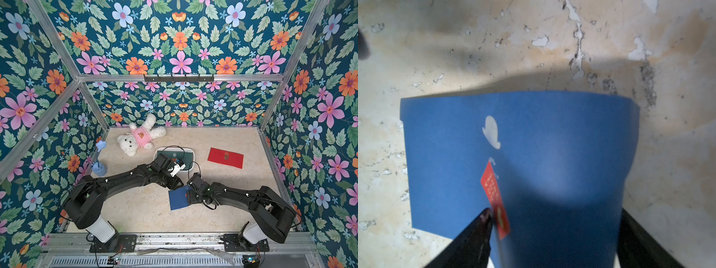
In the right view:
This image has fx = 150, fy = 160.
Which is nearer to the camera, would you say: point column 477, row 35 or point column 407, row 209? Answer in JSON.
Answer: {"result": "point column 477, row 35"}
Next, the distance between the red sticker seal seen at column 495, row 197 and point column 407, row 209. (in mm) Answer in JSON.
Answer: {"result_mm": 113}
Let me know how far beyond point column 625, row 222 point column 444, row 199 sits along the viewing direction. (in mm) Answer in JSON.
Answer: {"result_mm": 46}
